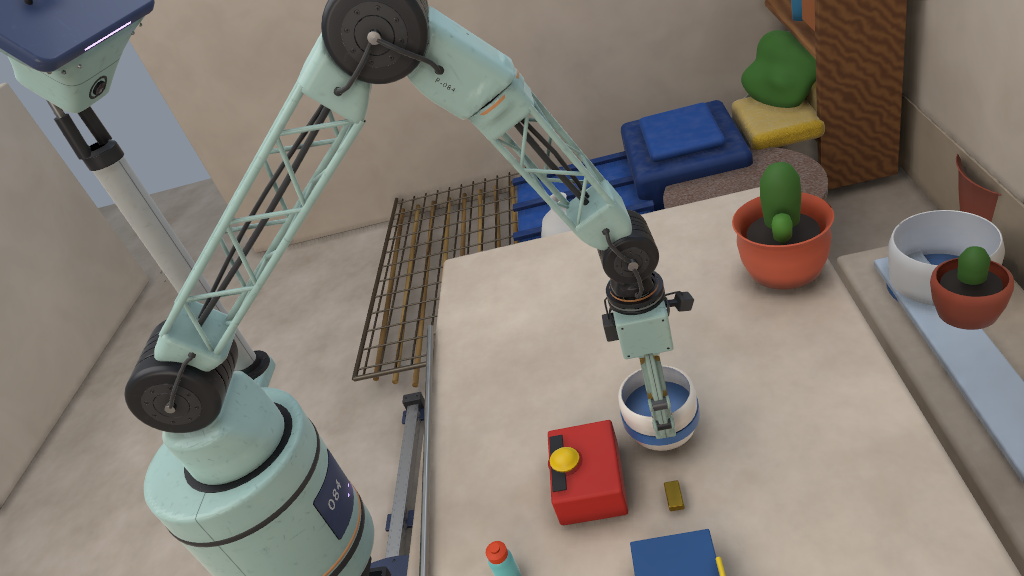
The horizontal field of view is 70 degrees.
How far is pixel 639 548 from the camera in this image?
1.11m

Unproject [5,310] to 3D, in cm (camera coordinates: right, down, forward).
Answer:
(-216.3, 9.6, 310.5)

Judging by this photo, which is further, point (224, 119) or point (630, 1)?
point (224, 119)

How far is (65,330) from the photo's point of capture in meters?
3.41

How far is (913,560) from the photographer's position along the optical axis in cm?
104.8

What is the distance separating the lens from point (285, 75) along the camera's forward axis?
3.38 meters

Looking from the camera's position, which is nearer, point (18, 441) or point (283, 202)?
point (283, 202)

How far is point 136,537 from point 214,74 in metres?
2.04

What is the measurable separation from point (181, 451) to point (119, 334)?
116.52 inches

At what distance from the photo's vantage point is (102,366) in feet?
11.54

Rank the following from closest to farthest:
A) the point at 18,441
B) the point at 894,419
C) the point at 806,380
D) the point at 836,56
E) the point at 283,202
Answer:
the point at 283,202 → the point at 894,419 → the point at 806,380 → the point at 836,56 → the point at 18,441

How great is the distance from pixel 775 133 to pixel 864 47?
414 millimetres

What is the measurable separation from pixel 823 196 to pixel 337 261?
7.540 ft

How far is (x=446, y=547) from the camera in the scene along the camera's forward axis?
1.28 metres

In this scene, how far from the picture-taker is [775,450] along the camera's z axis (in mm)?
1251

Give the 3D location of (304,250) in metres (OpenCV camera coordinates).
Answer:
(-1.106, -0.200, 3.876)

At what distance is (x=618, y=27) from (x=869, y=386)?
2375 millimetres

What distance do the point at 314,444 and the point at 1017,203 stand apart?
217.9cm

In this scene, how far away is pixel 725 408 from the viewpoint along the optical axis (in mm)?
1350

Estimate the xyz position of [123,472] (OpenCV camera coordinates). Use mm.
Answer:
(-1529, 726, 2861)

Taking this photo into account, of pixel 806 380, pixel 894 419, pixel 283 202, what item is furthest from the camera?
pixel 806 380

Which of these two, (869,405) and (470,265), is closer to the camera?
(869,405)

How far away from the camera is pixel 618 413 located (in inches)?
55.52
